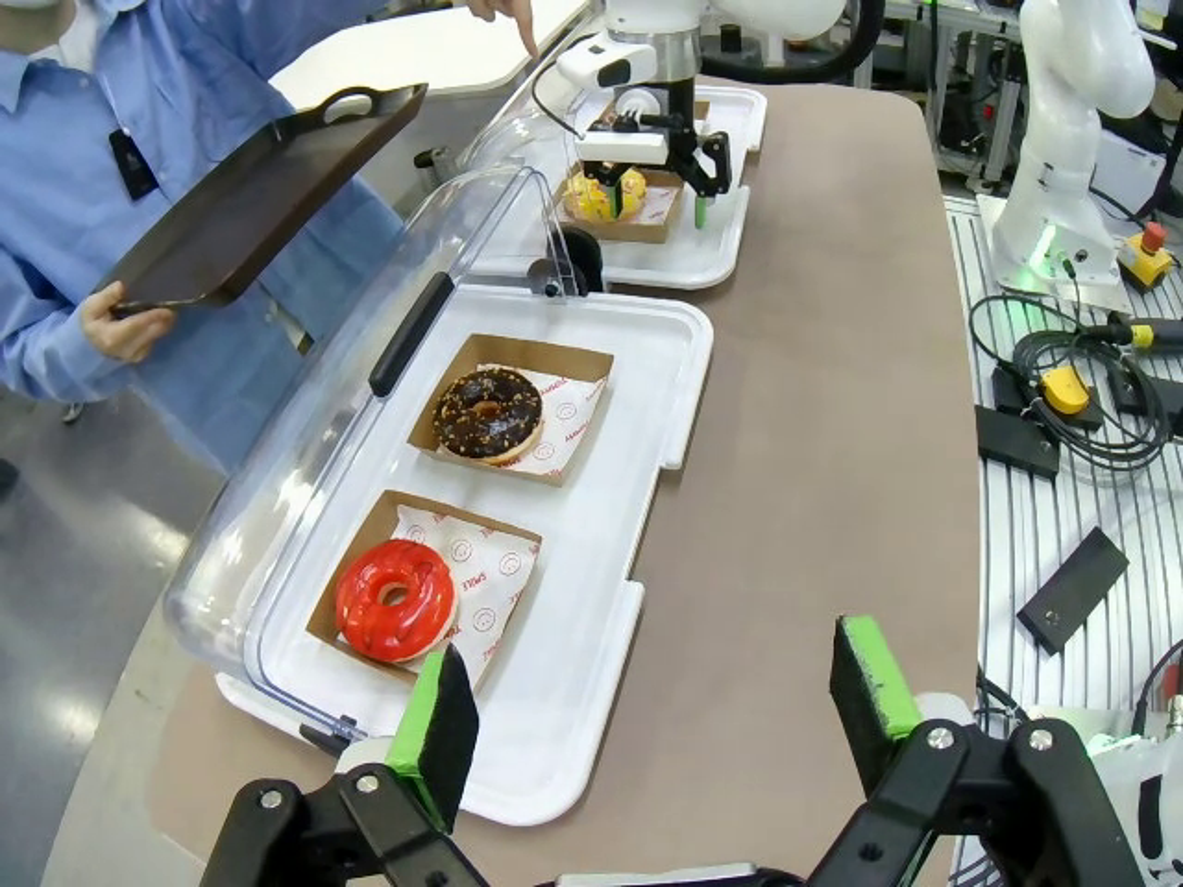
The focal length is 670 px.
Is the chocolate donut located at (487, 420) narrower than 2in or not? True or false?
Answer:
False
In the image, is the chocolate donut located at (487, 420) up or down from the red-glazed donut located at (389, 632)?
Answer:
Up
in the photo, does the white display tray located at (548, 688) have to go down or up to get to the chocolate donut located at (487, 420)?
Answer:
Up
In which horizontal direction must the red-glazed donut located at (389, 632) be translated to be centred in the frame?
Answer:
Right
